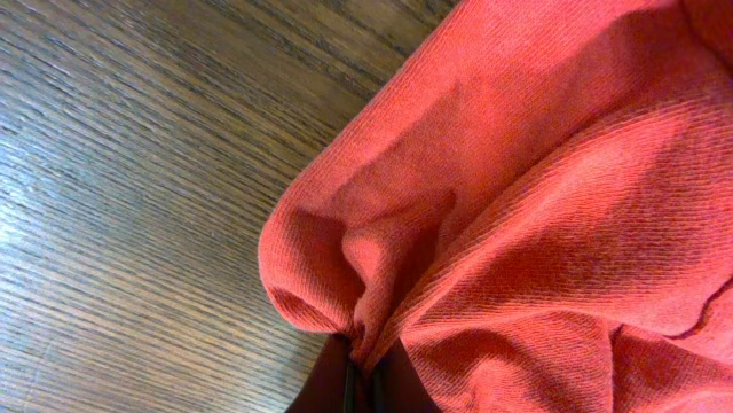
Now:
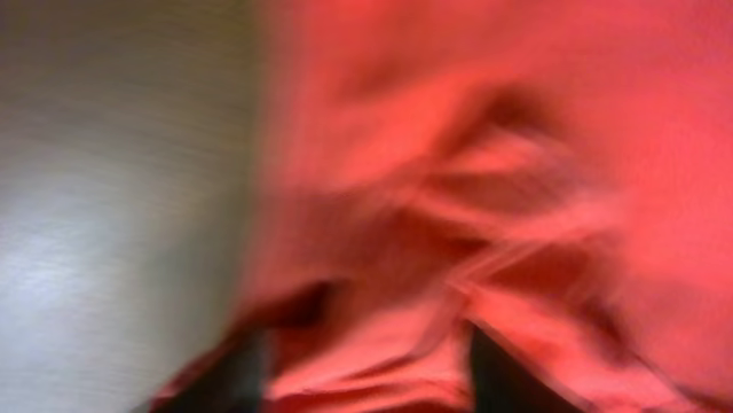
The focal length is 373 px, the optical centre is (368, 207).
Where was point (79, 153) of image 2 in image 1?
out of view
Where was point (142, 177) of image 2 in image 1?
[114, 48]
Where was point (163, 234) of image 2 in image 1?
[123, 178]
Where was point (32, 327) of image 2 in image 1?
out of view
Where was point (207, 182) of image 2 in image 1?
[245, 95]
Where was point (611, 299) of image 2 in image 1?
out of view
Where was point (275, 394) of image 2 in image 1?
out of view
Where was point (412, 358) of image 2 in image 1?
out of view
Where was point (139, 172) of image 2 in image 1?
[110, 36]
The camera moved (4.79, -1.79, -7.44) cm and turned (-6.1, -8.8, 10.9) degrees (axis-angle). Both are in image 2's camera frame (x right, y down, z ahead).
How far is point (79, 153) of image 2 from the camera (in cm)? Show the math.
In image 1: out of view, so can't triangulate
Estimated depth: about 14.6 cm
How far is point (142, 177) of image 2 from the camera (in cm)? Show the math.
In image 1: (114, 48)
Lens distortion: small
With the camera's turn undone = (114, 48) rotated by (6.1, 8.8, -10.9) degrees = (155, 61)
Parallax in y = 61 - 177 = -116 px
Pixels from centre = 61 - 207 = -146 px
Depth = (focal length * move down - pixels from centre * move ahead) / parallax = (373 * (-1.79) - (-146) * (-7.44)) / (-116) = (-667.67 - 1086.24) / (-116) = -1753.91 / (-116) = 15.1 cm
